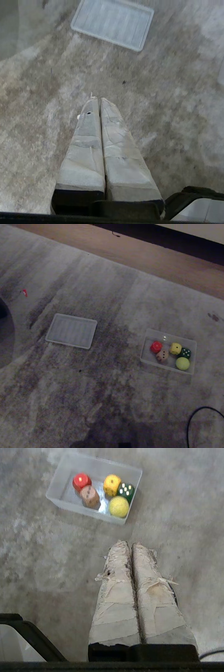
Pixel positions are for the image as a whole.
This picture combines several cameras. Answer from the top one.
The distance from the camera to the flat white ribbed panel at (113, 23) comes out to 30 inches.
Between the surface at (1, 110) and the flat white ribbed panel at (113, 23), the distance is 20 inches.
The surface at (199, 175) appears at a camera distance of 27 inches.
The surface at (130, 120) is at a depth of 27 inches.
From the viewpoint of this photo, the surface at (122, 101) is 27 inches away.
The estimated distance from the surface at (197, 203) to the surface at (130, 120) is 13 inches.
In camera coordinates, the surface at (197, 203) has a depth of 16 inches.
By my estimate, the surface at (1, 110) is 24 inches from the camera.
